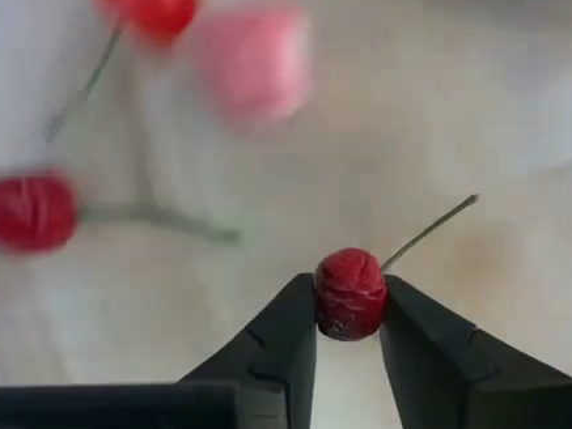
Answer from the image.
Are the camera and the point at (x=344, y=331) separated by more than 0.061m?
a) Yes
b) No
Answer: a
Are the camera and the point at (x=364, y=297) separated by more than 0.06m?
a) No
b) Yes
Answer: b
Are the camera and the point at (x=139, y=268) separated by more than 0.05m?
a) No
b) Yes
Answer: b
